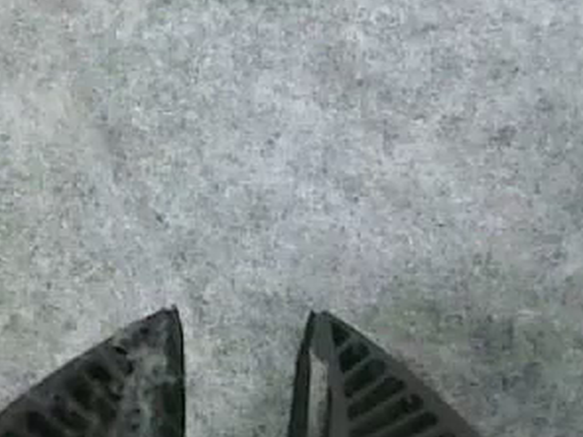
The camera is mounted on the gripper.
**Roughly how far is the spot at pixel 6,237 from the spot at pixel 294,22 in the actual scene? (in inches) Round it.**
3

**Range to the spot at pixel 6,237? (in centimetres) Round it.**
17

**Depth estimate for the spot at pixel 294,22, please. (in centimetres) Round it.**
19

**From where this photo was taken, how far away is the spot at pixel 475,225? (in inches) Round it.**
7

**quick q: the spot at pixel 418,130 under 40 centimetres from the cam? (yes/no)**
Yes

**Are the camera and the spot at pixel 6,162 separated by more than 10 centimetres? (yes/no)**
Yes

